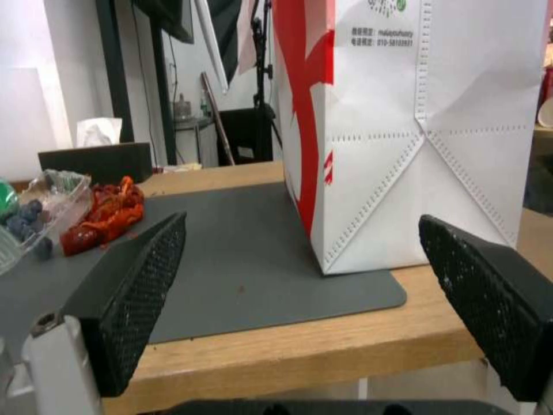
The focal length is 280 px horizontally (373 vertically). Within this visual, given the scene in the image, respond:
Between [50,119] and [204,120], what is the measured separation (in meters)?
1.531

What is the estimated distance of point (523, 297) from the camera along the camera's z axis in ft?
0.241

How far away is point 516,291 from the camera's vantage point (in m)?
0.075

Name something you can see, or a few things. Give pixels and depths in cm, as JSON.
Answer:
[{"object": "shells", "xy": [106, 215], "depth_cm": 40.5}, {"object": "bag", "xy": [415, 143], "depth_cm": 24.2}]

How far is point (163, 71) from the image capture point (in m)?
1.307

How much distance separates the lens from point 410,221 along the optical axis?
0.255 meters

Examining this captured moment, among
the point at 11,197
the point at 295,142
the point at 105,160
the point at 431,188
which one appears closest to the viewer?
the point at 431,188

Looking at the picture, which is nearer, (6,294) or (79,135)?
(6,294)

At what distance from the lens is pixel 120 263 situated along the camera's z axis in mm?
87

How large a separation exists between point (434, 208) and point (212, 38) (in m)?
1.188

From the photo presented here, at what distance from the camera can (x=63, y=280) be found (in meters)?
0.317

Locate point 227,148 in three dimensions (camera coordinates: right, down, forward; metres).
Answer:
(-0.496, -0.430, 2.726)

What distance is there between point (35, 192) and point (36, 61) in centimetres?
42.6

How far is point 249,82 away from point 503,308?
2744 mm

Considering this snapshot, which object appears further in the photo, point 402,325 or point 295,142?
point 295,142

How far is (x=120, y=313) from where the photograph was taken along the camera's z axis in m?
0.076

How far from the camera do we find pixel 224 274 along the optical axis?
281mm

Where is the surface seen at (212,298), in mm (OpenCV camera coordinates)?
(-58, 61, 247)
